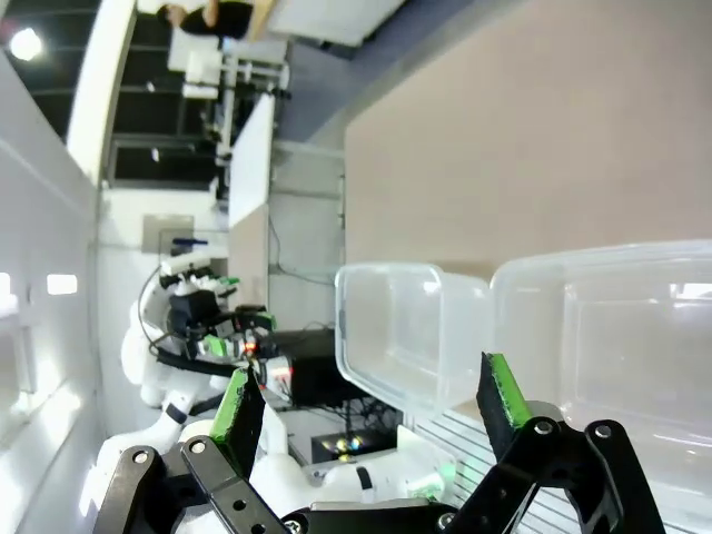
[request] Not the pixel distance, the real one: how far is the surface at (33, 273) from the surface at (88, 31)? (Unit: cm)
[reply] 316.0 cm
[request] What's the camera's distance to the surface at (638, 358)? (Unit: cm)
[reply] 33.4 cm
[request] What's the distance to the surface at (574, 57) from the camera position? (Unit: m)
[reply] 0.386 m
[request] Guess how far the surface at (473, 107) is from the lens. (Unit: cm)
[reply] 56.0 cm
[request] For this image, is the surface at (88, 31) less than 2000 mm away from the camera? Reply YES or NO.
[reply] NO
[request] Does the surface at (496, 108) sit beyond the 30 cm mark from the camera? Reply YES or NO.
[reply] YES
